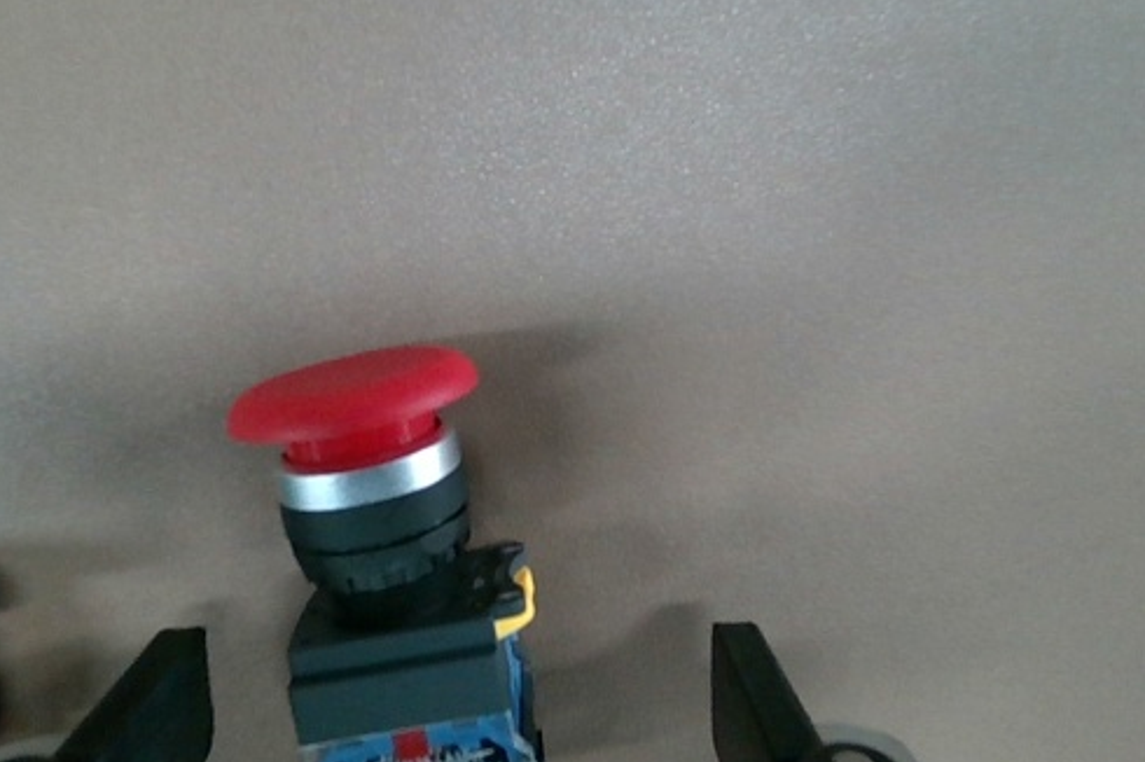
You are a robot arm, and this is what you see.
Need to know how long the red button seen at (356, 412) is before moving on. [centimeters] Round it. I make the red button seen at (356, 412) about 4 cm.
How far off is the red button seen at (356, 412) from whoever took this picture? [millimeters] The depth is 136 mm.
